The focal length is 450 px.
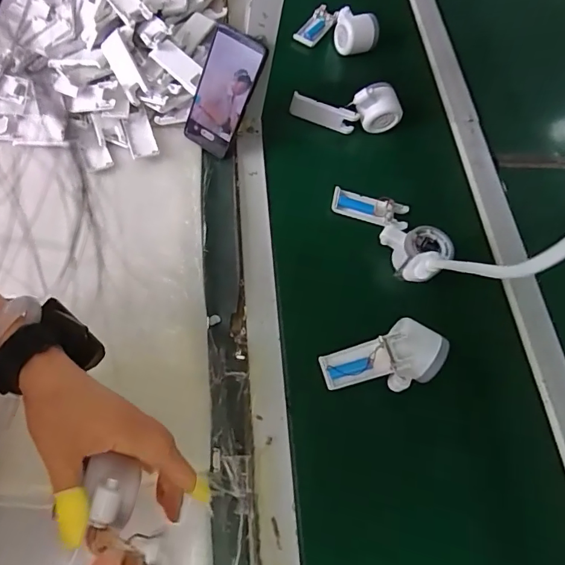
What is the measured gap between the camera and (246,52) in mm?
538

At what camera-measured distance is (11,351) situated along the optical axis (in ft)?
1.02

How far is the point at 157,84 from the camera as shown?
604 mm

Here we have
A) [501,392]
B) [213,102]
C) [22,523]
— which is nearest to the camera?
[22,523]

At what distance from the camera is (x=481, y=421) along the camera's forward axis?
827 mm

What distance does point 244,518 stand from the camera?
0.48m

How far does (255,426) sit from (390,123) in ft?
1.58

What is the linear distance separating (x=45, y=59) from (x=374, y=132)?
514 mm

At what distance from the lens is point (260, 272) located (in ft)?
2.00

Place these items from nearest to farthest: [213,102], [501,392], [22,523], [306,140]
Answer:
1. [22,523]
2. [213,102]
3. [306,140]
4. [501,392]

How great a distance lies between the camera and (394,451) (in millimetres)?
846

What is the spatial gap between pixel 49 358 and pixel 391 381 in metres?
0.37

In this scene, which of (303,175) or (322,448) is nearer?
(303,175)

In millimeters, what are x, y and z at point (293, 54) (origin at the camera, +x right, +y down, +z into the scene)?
(13, -401, 770)

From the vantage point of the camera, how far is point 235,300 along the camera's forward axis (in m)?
0.56

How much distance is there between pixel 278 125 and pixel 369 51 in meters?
0.21

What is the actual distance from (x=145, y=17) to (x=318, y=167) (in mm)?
352

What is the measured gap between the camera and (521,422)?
80.7 centimetres

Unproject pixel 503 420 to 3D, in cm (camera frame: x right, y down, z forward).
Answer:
(33.8, 21.5, 81.5)

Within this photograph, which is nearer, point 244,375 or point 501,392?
point 244,375

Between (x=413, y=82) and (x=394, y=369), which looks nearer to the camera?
(x=394, y=369)

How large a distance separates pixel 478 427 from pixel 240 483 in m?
0.49

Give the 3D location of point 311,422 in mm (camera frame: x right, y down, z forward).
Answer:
(40, 250, 854)
